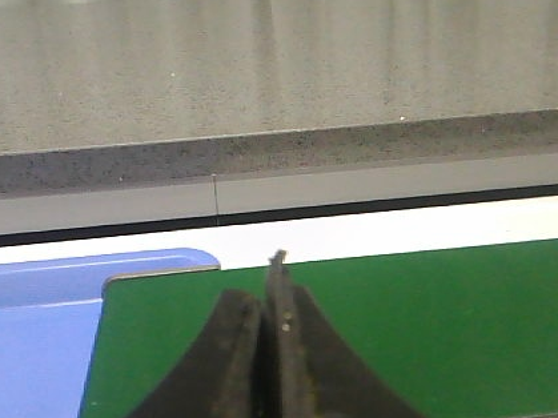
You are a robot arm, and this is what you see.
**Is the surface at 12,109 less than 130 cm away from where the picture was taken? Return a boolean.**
true

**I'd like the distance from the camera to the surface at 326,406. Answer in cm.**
7.4 cm

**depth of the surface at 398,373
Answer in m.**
0.354 m

